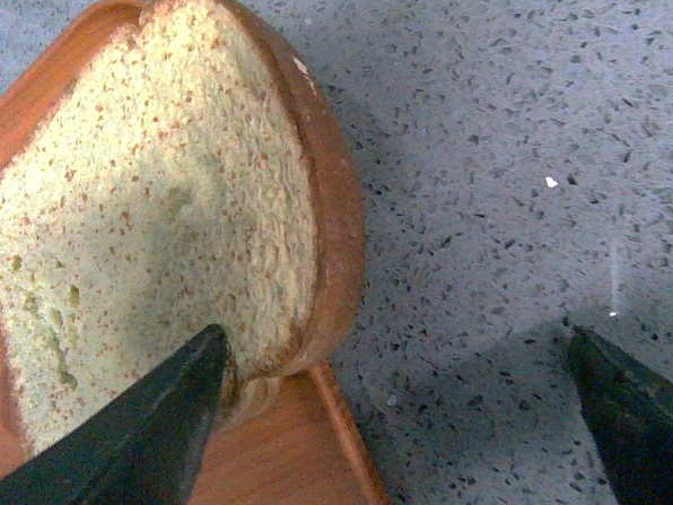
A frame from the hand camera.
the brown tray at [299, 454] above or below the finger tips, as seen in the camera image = below
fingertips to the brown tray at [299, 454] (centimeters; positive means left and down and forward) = 2.5, 4.3, 0.1
